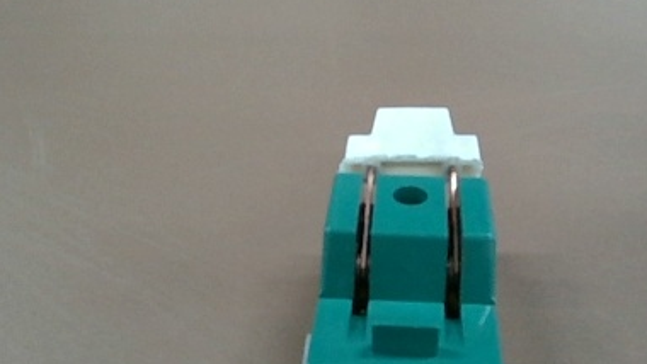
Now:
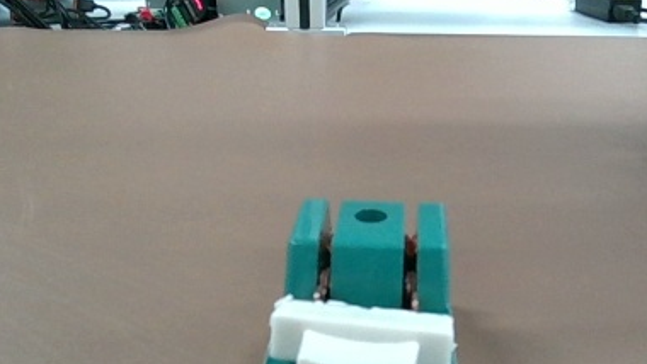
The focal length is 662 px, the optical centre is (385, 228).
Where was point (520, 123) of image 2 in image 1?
[550, 45]
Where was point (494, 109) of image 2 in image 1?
[522, 28]
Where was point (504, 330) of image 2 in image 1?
[542, 299]
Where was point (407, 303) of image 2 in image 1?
[451, 291]
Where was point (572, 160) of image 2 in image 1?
[608, 92]
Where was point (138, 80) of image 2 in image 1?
out of view
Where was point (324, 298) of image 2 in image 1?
[363, 288]
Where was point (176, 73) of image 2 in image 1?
out of view
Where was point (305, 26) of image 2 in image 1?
out of view
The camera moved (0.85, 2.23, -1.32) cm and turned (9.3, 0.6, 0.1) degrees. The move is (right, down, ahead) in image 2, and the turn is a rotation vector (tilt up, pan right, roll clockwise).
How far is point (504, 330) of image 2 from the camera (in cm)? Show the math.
Match in image 1: (542, 299)
Lens distortion: small
Without the rotation = (542, 299) rotated by (-9.3, -0.6, -0.1) degrees = (540, 410)
Parallax in y = 410 - 330 = 80 px
Pixels from centre = 410 - 228 = 182 px
Depth = (focal length * move down - pixels from centre * move ahead) / parallax = (662 * 2.23 - 182 * (-1.32)) / 80 = (1476.26 - (-240.24)) / 80 = 1716.5 / 80 = 21.5 cm
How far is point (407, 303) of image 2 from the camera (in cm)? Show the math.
Match in image 1: (451, 291)
Lens distortion: small
Without the rotation = (451, 291) rotated by (-9.3, -0.6, -0.1) degrees = (446, 402)
Parallax in y = 402 - 303 = 99 px
Pixels from centre = 402 - 228 = 174 px
Depth = (focal length * move down - pixels from centre * move ahead) / parallax = (662 * 2.23 - 174 * (-1.32)) / 99 = (1476.26 - (-229.68)) / 99 = 1705.94 / 99 = 17.2 cm
